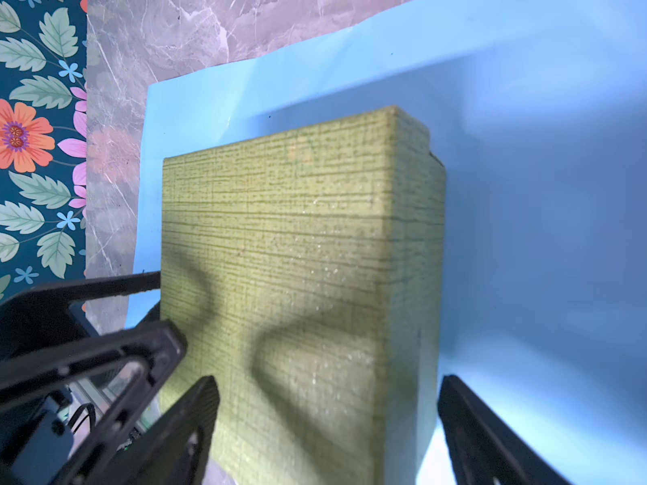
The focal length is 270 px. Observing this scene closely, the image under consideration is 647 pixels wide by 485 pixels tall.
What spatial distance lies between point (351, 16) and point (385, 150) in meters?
0.137

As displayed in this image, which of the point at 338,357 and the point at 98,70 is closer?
the point at 338,357

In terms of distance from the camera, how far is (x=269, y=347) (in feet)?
0.316

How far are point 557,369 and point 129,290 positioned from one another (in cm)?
21.9

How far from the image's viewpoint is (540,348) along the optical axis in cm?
11.4

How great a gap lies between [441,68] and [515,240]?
86 millimetres

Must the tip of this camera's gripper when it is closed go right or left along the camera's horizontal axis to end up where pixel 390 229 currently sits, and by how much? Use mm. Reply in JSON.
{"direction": "right", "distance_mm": 18}

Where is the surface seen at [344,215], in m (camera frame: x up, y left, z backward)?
(0.007, -0.006, -0.078)

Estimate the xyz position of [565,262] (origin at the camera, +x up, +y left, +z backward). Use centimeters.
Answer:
(-0.8, -9.8, -10.8)

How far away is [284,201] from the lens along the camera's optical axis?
91mm

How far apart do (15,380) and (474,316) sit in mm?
169

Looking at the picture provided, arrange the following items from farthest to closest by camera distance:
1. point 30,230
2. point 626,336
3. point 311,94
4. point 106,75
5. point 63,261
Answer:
1. point 63,261
2. point 30,230
3. point 106,75
4. point 311,94
5. point 626,336

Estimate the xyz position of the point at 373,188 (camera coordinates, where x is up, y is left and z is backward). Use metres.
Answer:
(0.014, -0.014, -0.074)

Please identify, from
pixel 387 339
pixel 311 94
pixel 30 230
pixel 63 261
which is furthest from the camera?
pixel 63 261

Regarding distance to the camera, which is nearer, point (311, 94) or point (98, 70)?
point (311, 94)

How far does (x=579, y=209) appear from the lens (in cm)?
10.5

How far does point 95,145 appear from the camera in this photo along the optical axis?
1.405 feet

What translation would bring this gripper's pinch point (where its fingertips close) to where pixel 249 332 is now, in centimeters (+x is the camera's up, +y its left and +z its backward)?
(1.6, 2.8, -0.7)

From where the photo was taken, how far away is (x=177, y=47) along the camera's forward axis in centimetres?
27.8

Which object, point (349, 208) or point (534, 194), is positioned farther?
point (534, 194)

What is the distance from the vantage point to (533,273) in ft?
0.375

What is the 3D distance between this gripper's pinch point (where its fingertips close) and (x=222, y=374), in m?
0.045

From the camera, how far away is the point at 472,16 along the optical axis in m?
0.123

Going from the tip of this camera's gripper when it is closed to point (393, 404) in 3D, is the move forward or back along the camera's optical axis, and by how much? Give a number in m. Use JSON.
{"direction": "back", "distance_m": 0.018}

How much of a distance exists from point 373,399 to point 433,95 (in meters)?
0.132

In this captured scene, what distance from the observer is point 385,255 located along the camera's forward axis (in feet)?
0.238

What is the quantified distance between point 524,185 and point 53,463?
23.6 centimetres
